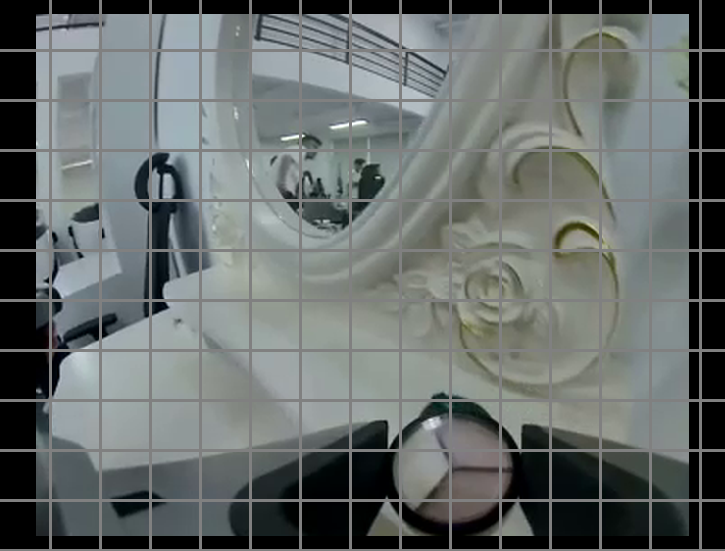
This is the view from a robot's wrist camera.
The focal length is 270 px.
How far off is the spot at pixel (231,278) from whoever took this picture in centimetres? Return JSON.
{"value_cm": 54.3}
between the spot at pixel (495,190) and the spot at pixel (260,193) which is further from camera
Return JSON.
{"value": "spot at pixel (260,193)"}
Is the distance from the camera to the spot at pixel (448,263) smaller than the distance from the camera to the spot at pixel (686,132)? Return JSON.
{"value": false}
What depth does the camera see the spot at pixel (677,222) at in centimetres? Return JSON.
{"value_cm": 8.5}
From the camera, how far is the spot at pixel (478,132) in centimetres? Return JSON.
{"value_cm": 14.9}
